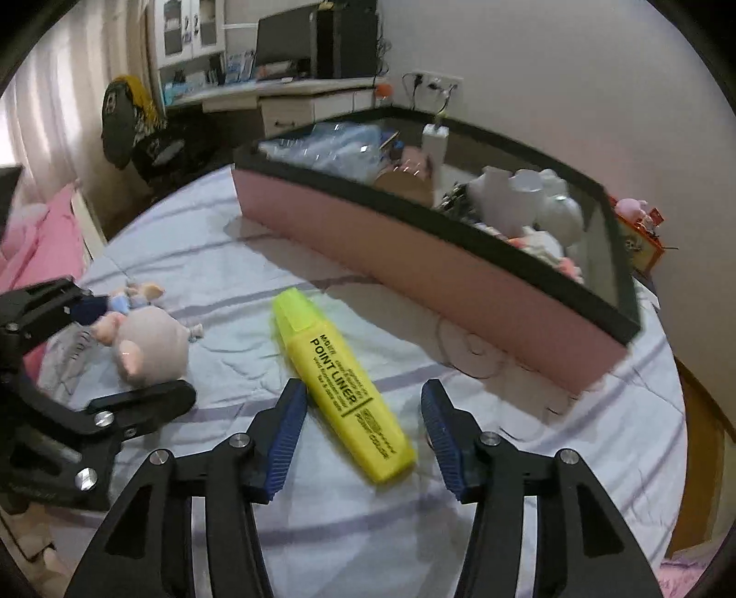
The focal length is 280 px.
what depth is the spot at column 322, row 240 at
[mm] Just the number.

170

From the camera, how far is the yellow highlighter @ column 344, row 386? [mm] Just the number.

110

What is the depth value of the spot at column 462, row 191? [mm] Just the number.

209

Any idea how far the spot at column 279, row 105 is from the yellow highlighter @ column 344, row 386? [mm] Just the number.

1155

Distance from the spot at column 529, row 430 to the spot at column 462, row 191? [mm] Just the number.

186

